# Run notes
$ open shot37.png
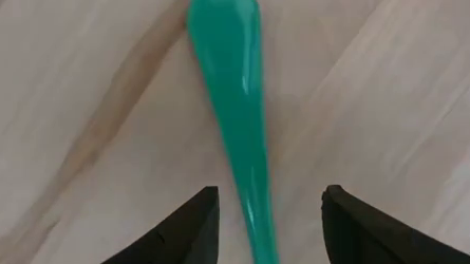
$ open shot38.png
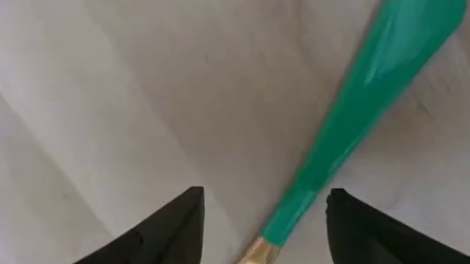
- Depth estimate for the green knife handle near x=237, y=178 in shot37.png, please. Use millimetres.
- about 117 millimetres
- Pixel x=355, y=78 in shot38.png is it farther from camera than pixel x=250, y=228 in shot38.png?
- no
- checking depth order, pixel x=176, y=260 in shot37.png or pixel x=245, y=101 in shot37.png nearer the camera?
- pixel x=176, y=260 in shot37.png
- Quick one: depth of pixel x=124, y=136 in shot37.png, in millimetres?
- about 114 millimetres
